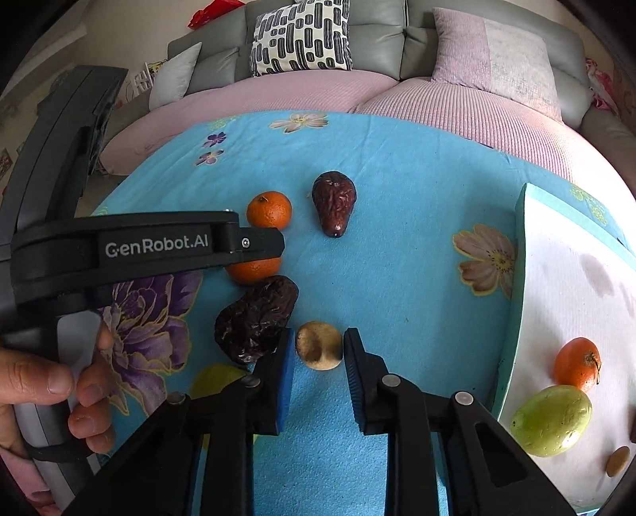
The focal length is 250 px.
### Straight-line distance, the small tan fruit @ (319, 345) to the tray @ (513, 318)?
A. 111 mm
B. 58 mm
A.

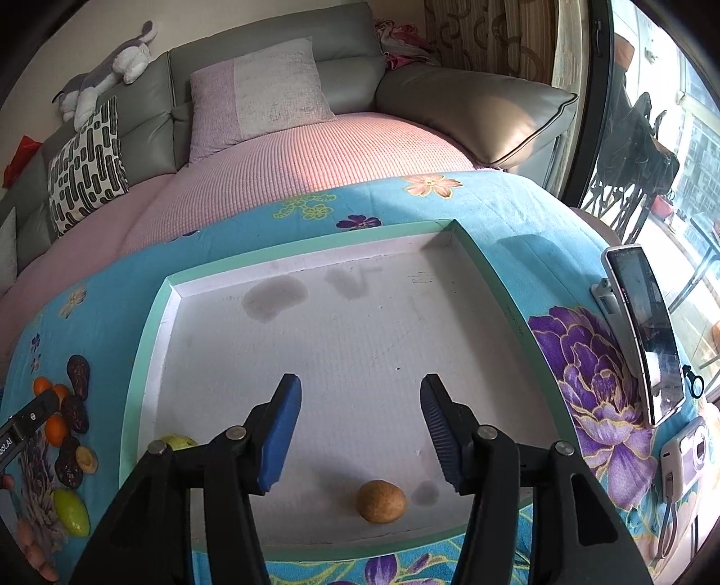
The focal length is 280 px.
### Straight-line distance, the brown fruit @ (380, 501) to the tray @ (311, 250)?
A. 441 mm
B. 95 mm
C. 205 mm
C.

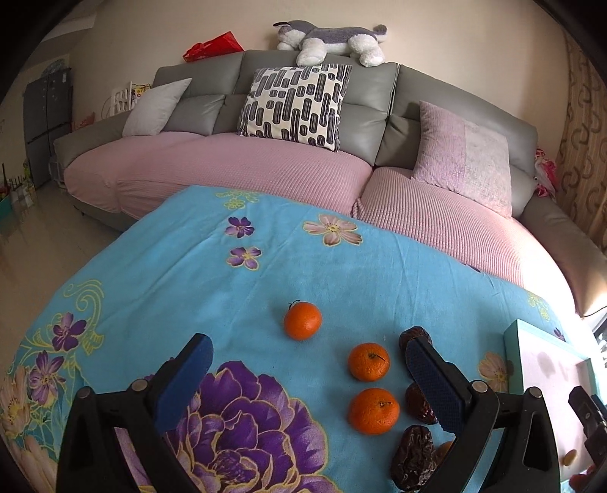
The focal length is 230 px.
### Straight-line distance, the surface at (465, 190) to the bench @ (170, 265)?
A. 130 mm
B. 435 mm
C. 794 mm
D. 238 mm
C.

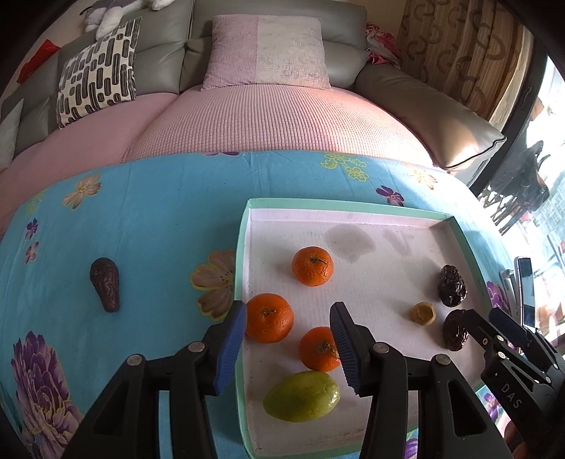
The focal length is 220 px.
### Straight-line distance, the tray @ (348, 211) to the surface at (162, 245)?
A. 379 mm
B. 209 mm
B.

